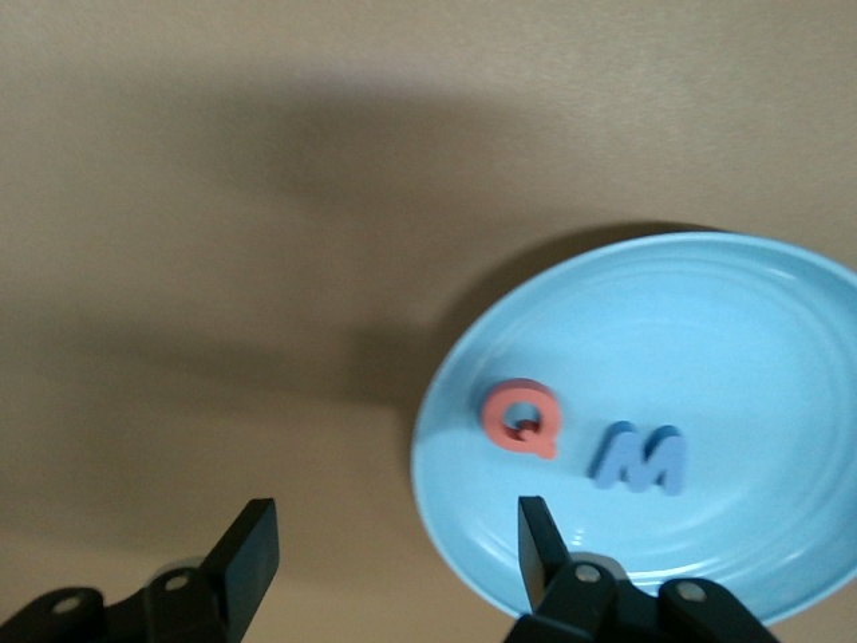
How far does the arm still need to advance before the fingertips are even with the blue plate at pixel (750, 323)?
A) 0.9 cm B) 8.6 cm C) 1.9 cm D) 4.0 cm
D
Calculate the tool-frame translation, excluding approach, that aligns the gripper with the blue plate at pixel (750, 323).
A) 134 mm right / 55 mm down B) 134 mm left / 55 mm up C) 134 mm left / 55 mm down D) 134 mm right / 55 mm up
D
